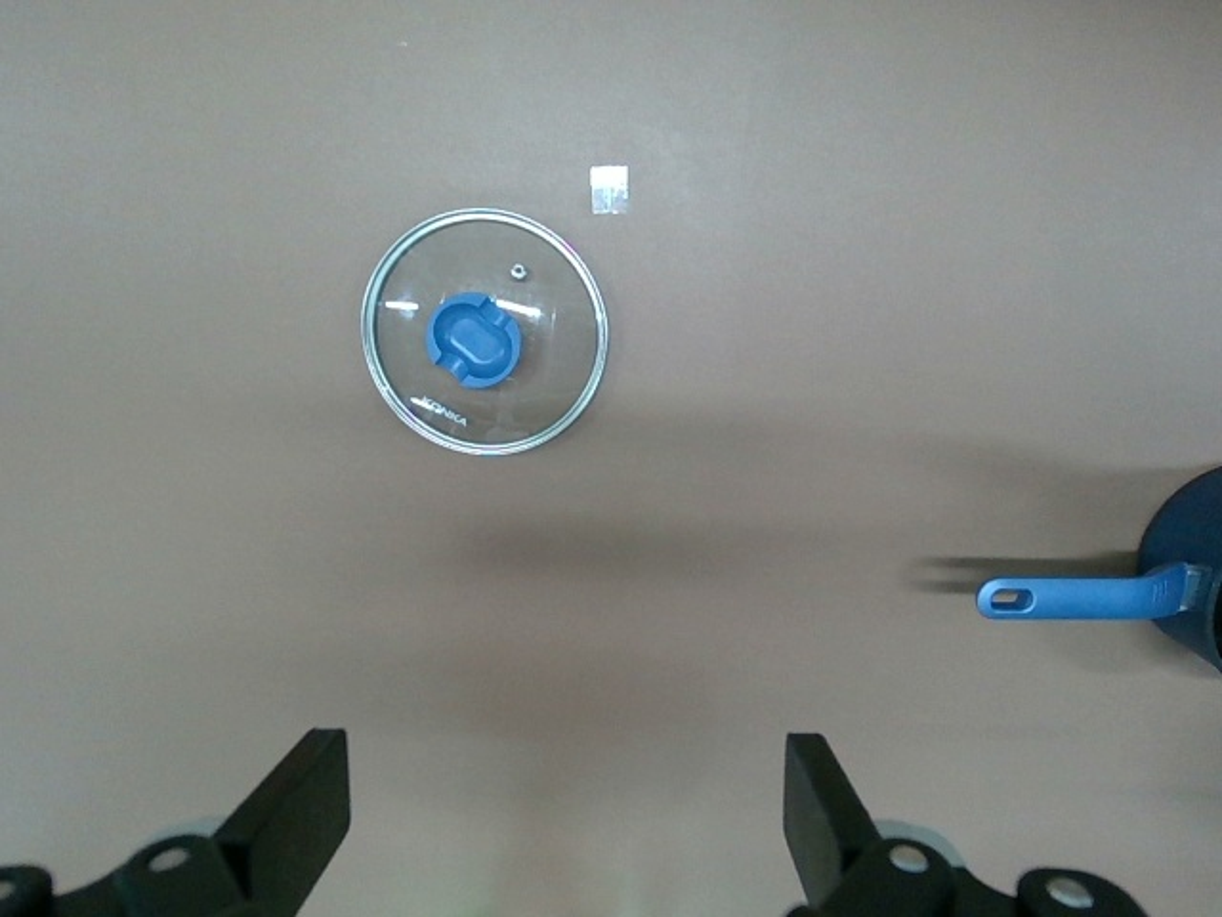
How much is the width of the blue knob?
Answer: approximately 6.2 centimeters
